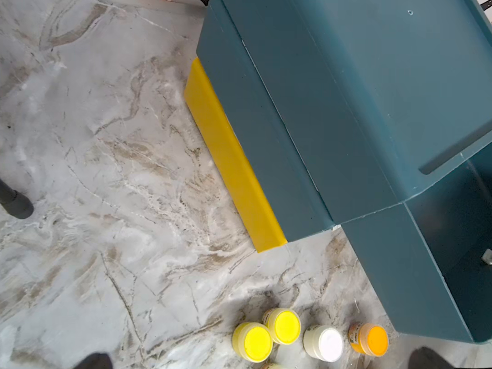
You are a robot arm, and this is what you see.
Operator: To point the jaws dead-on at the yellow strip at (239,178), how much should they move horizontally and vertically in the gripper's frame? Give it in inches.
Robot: Left 0.9 inches / down 1.8 inches
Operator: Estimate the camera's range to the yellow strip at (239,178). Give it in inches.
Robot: 12.8 inches
